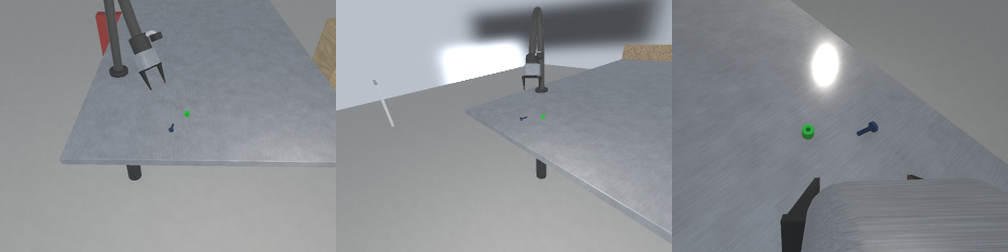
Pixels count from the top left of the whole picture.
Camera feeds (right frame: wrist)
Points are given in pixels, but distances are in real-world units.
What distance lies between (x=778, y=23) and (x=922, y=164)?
0.45 m

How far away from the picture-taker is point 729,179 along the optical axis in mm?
238

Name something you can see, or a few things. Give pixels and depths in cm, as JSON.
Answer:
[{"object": "bolt", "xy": [871, 128], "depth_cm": 30.9}, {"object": "gear", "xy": [808, 134], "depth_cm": 27.6}]

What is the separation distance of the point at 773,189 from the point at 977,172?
31.7 cm

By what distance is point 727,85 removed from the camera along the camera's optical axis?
0.32m

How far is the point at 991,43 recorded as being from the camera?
6.909 ft

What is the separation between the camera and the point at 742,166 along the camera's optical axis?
0.821 ft

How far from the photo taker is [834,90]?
355 mm

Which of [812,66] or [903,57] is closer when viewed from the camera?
[812,66]

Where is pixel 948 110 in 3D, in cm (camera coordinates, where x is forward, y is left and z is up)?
(149.1, -81.8, 11.5)

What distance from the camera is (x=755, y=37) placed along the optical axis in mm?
400

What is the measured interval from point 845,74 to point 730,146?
259mm

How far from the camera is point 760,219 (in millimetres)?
222

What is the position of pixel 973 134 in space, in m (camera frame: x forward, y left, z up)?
(1.412, -0.942, -0.058)

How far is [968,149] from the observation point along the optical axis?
0.34 meters

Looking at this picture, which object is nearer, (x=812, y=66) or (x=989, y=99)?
(x=812, y=66)

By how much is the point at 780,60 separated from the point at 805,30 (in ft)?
0.42
